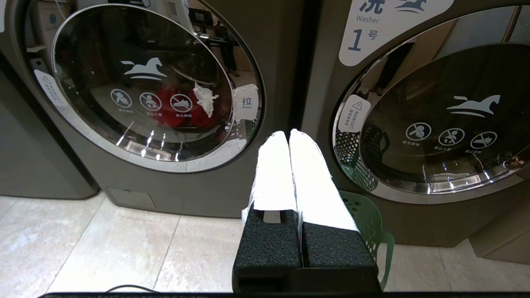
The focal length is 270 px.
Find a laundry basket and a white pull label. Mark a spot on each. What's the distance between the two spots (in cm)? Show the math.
Laundry basket: pixel (363, 210), depth ≈ 81.0 cm
White pull label: pixel (356, 109), depth ≈ 57.9 cm
Offset in the image plane ≈ 29.1 cm
Depth offset = 81.0 - 57.9 = 23.1 cm
Distance = √(offset in the image plane² + depth offset²) = √(29.1² + 23.1²) = 37.2 cm
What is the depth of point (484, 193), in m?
0.724
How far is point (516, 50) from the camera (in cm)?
46.2
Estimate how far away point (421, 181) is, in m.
0.735
